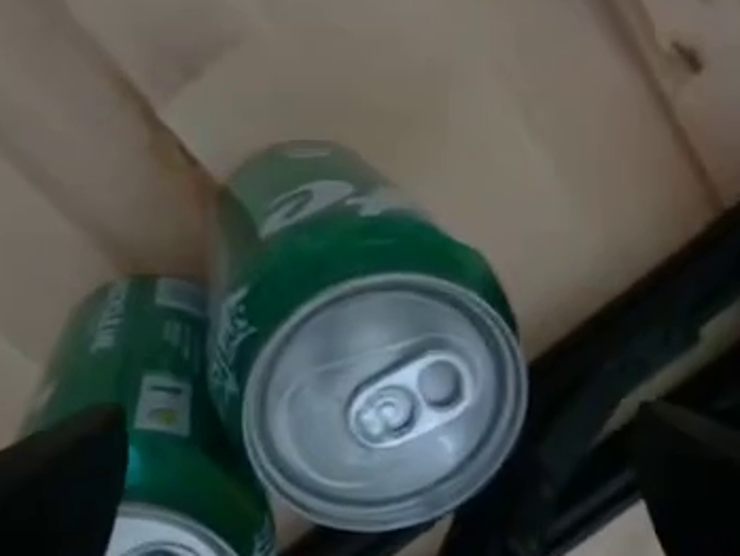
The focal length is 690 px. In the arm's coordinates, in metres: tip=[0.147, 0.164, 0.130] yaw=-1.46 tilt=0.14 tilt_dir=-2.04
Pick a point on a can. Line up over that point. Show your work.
Can: at (367, 359)
Where the gripper would land: (354, 375)
Offset right in the picture ≈ 0.003 m
Offset up in the picture ≈ 0.003 m
Picture right, in the arm's axes = (cos(yaw), sin(yaw)) = (cos(-1.46), sin(-1.46)) = (0.111, -0.994)
Picture up, in the arm's axes = (-sin(yaw), cos(yaw)) = (0.994, 0.111)
Move = offset right * picture right + offset up * picture up = 0.003 * (0.111, -0.994) + 0.003 * (0.994, 0.111) = (0.003, -0.003) m
Target = tip + move = (0.147, 0.164) + (0.003, -0.003) = (0.150, 0.161) m
Length of the move = sqrt(0.003^2 + (-0.003)^2) = 0.004 m
Lined up to begin with (within 0.02 m)? 0.004 < 0.02, so yes
